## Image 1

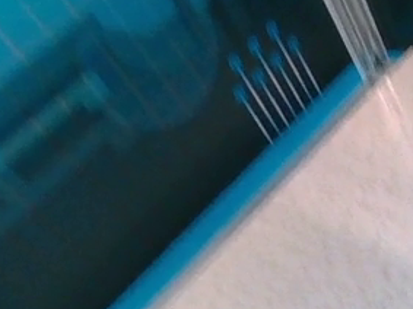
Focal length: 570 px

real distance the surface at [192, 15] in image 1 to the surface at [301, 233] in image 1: 30 cm
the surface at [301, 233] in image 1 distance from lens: 65 cm
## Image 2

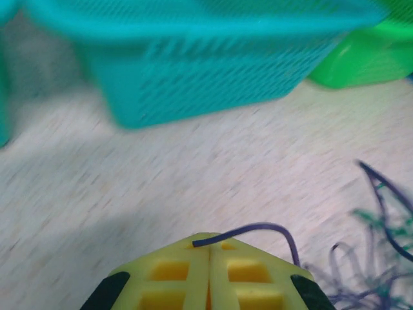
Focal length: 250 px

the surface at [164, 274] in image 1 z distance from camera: 76 cm
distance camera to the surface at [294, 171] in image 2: 22 cm
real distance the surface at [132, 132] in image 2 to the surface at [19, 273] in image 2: 12 cm
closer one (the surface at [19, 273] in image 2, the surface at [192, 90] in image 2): The surface at [19, 273] in image 2
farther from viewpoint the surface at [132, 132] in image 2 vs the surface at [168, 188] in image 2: The surface at [132, 132] in image 2
